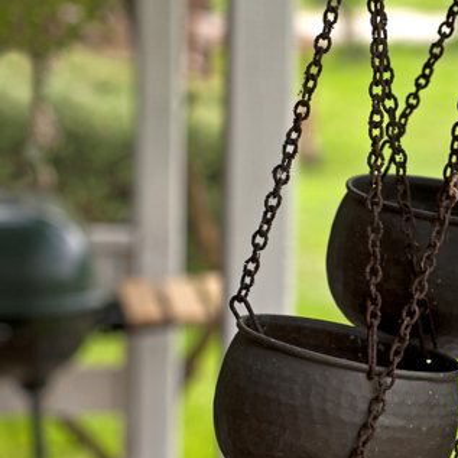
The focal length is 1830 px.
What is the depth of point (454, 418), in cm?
113.6
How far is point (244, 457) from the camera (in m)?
1.131
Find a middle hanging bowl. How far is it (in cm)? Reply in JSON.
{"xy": [324, 415], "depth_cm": 109.4}
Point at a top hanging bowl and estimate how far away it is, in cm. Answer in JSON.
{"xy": [399, 263], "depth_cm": 117.6}
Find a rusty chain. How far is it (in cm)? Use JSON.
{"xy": [455, 171], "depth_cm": 109.8}
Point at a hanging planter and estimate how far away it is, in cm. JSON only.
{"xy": [398, 383], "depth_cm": 110.1}
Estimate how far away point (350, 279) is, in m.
1.210
